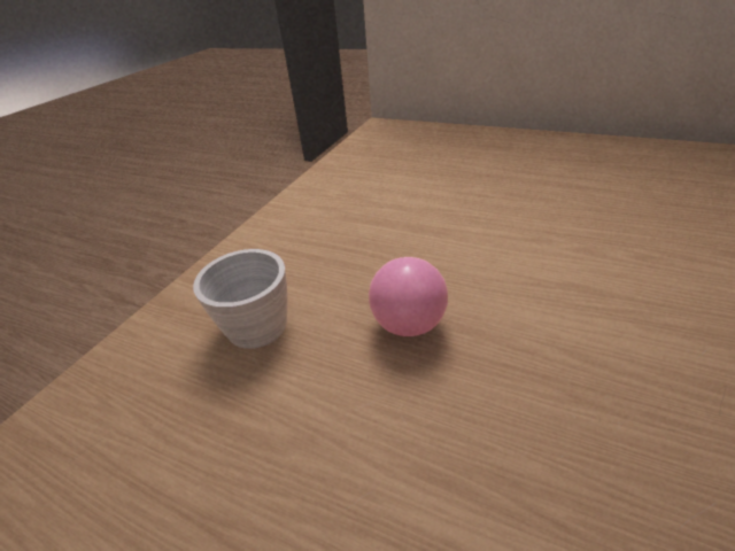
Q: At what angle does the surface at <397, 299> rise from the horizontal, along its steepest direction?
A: 52 deg
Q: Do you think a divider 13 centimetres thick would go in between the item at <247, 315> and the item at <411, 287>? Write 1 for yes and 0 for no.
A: 0
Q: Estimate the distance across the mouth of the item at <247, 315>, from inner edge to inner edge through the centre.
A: 6 centimetres
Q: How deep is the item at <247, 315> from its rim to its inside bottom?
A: 5 centimetres
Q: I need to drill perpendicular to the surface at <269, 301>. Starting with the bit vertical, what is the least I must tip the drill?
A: 85 deg
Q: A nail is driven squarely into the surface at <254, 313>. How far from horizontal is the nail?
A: 7 deg
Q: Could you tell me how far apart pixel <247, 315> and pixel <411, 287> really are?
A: 13 centimetres
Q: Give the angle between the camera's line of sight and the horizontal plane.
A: 39 deg
